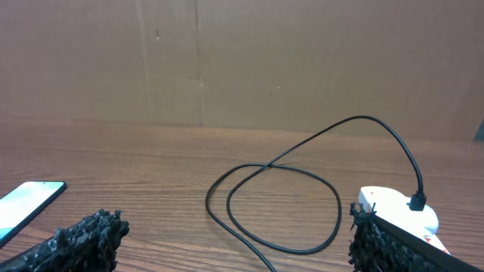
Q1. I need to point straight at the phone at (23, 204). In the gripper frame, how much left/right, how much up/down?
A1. 32.8 centimetres left, 17.7 centimetres down.

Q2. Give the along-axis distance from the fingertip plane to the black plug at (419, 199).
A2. 15.0 centimetres.

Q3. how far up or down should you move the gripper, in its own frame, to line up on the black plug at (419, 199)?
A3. 10.9 centimetres down.

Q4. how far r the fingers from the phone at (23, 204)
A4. 43.1 centimetres.

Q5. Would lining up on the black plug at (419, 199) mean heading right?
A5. Yep.

